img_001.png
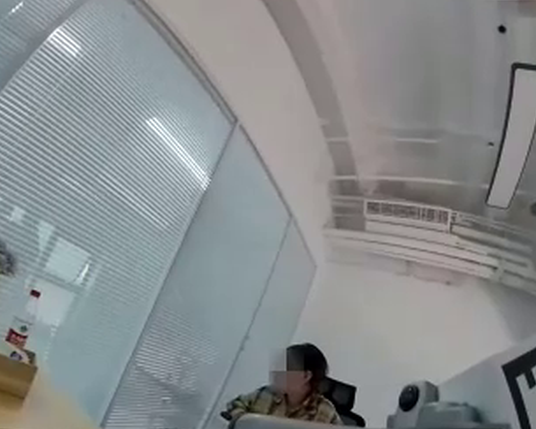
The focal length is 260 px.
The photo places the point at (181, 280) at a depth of 53 inches.
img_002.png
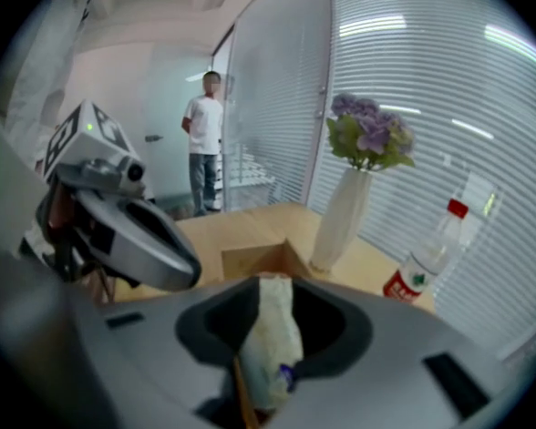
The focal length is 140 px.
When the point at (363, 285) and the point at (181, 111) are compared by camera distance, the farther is the point at (181, 111).
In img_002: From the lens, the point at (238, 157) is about 41 inches away.
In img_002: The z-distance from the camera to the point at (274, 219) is 17 inches.
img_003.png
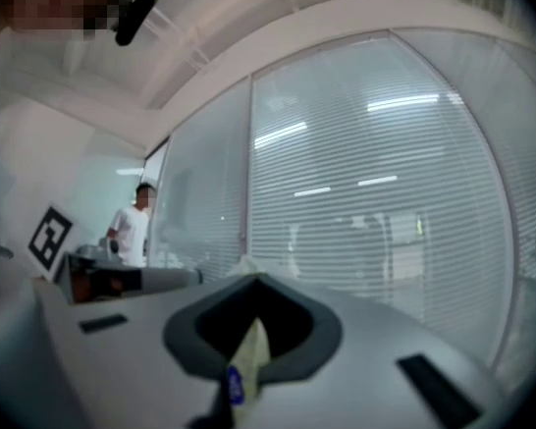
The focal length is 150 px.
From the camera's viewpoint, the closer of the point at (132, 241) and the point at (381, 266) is the point at (381, 266).
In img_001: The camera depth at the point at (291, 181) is 97 inches.
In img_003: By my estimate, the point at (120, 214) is 38 inches from the camera.
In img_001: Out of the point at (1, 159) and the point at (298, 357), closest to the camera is the point at (1, 159).
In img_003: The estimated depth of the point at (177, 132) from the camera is 49 inches.
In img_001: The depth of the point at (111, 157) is 40 inches.
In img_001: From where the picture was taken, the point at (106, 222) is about 38 inches away.
